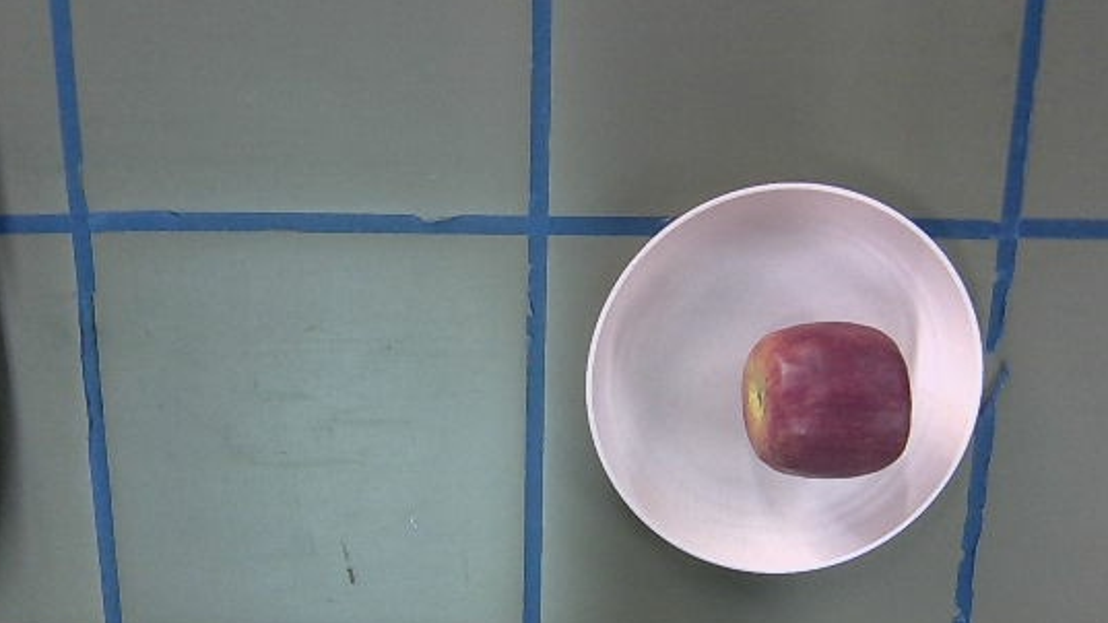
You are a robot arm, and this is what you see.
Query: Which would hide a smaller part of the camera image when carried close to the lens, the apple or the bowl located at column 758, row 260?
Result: the apple
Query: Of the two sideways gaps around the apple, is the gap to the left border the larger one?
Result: yes
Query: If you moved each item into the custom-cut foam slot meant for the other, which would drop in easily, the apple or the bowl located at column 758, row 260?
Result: the apple
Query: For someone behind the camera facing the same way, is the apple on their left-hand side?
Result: no
